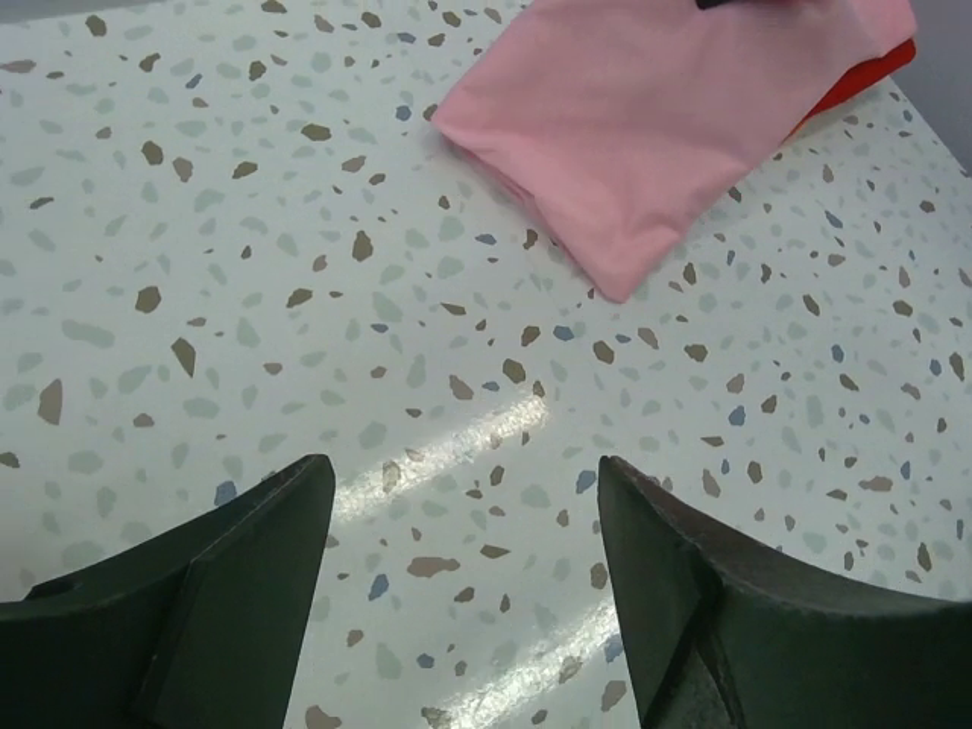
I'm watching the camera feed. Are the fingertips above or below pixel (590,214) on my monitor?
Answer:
In the photo, the fingertips are below pixel (590,214).
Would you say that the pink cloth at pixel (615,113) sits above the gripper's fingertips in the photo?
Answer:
Yes.
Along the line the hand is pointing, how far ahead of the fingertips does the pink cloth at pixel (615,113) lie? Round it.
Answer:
Looks like 13 in.
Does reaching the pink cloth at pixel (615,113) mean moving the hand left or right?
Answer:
I'm going with right.
